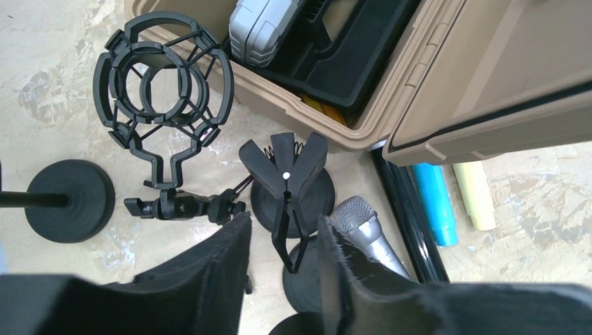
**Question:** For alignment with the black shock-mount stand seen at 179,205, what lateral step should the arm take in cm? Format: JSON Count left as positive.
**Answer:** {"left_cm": 7.7}

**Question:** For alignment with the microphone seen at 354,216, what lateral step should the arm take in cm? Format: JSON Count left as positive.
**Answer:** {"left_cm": -7.2}

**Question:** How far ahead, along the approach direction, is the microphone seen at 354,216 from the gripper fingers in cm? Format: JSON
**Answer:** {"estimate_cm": 11.5}

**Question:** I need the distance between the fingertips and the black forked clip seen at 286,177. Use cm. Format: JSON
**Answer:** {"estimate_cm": 2.6}

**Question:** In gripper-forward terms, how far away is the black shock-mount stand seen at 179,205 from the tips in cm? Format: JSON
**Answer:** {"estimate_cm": 4.1}

